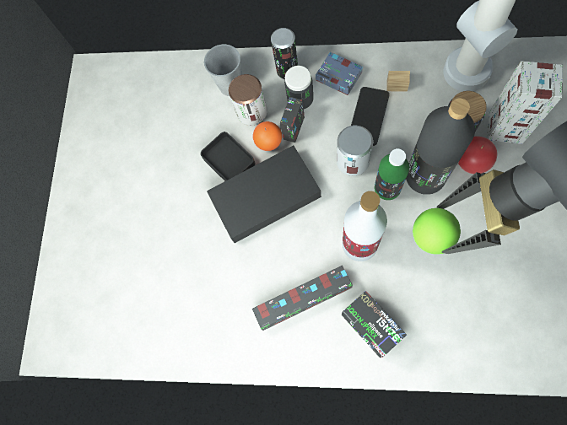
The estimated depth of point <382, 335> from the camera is 38.1 in.
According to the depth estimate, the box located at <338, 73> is 46.7 in from the camera.
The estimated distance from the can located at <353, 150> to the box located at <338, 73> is 9.8 in.
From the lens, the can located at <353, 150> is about 40.8 in away.
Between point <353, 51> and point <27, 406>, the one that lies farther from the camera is point <27, 406>.
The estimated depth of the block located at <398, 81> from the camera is 45.3 in.
